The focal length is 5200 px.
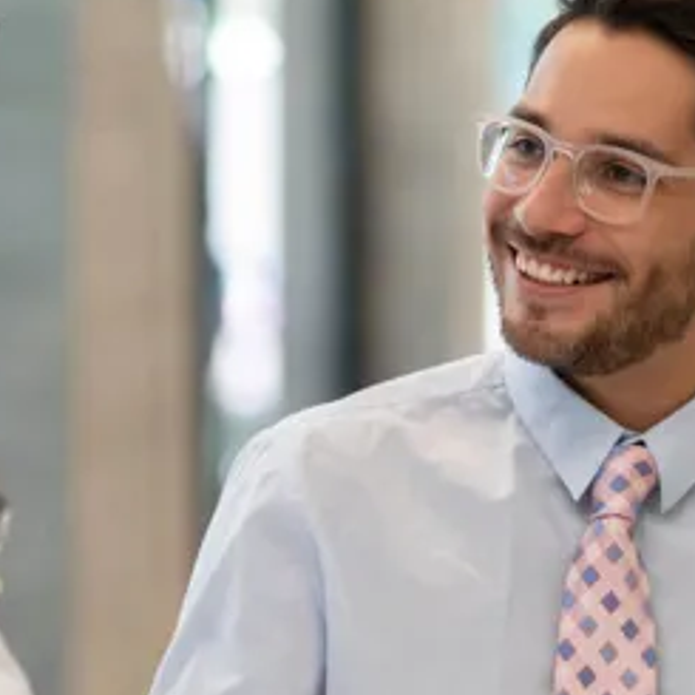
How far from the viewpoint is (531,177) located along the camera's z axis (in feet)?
12.6

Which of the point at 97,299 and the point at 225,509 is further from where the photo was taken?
the point at 97,299

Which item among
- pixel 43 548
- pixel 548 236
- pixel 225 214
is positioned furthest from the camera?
pixel 225 214

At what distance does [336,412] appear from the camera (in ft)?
12.8

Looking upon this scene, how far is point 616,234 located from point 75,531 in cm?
772

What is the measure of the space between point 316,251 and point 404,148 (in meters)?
0.64

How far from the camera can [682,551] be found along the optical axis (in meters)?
3.89

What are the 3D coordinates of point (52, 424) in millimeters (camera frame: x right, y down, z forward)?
(-649, 168, 11425)

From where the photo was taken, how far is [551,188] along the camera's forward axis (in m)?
3.82

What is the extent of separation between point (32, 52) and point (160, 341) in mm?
1173

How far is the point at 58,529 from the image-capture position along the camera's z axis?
37.6 feet

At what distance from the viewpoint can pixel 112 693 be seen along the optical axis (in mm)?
11846

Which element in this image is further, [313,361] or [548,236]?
[313,361]

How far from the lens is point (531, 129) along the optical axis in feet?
12.6

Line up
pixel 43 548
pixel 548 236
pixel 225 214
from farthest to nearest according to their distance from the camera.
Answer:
pixel 225 214 → pixel 43 548 → pixel 548 236

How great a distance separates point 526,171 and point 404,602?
34cm

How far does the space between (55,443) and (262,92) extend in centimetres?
777

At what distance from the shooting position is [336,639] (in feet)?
12.5

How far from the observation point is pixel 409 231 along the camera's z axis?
778 inches

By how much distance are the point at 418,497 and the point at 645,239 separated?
0.26 meters

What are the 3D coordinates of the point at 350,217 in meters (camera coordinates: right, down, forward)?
(0.01, -0.49, 19.73)

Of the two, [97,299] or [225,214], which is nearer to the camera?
[97,299]

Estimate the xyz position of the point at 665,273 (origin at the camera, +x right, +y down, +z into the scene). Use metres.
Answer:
(0.24, -0.05, 3.86)
